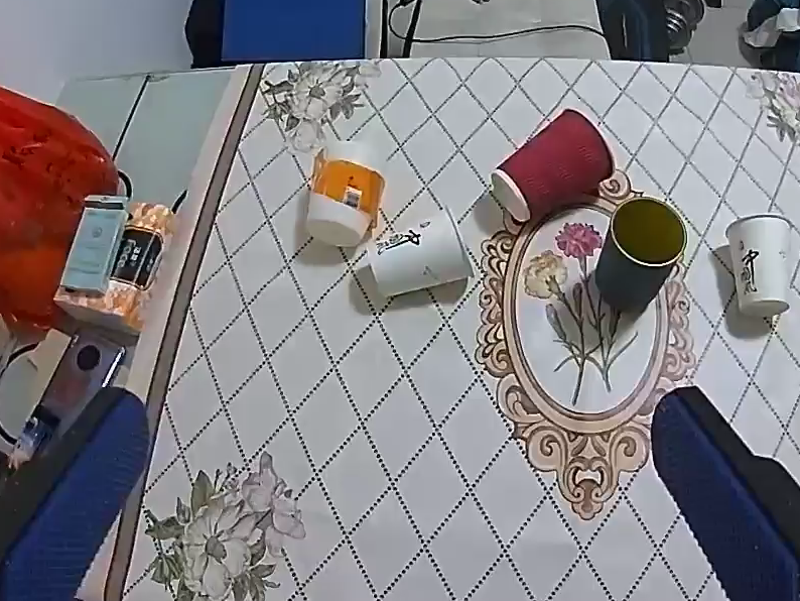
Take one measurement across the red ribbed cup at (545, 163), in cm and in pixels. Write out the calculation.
Physical size: about 7.9 cm
Opposite edges: (527, 142), (577, 199)
Size in the image = sqrt((577 - 527)^2 + (199 - 142)^2) = 76 px
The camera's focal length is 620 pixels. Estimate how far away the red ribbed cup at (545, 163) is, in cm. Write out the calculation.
Distance from the camera = focal length * physical size / size in the image = 620 * 7.9 / 76 = 64.4 cm
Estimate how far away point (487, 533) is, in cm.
48.3
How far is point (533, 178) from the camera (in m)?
0.61
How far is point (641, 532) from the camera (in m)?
0.46
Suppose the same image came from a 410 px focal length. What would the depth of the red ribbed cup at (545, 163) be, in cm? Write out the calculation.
Distance from the camera = focal length * physical size / size in the image = 410 * 7.9 / 76 = 42.6 cm
